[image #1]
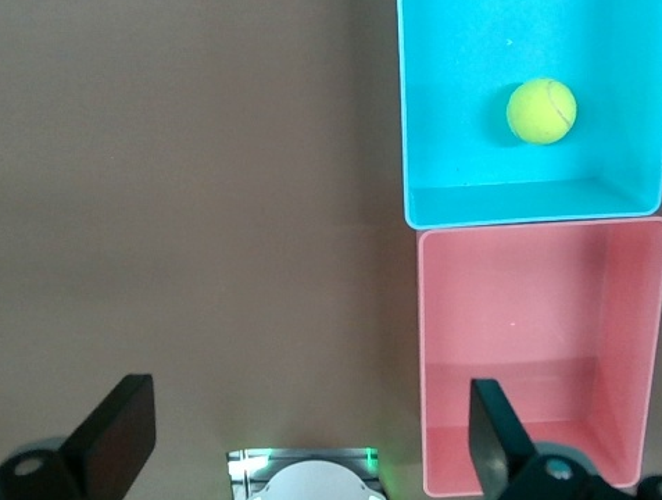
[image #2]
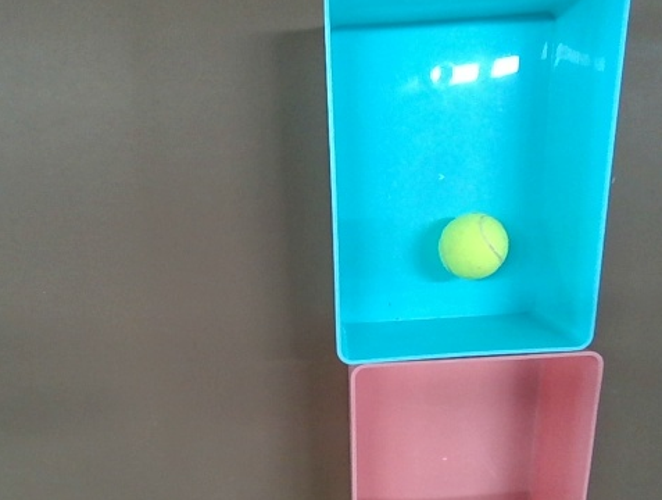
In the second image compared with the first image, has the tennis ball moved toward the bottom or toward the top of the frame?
Toward the bottom.
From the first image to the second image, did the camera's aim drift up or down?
Up.
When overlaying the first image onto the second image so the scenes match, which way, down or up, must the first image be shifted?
Down.
